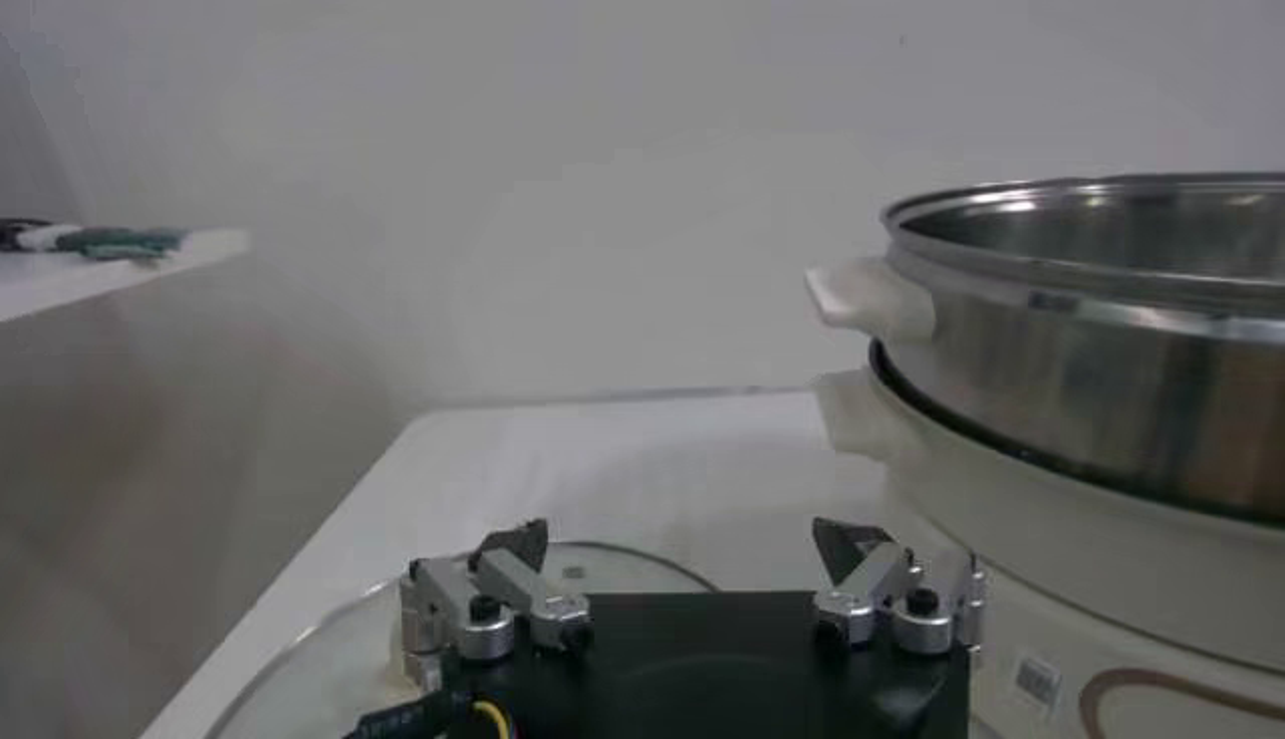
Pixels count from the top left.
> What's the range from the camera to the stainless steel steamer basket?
Roughly 198mm
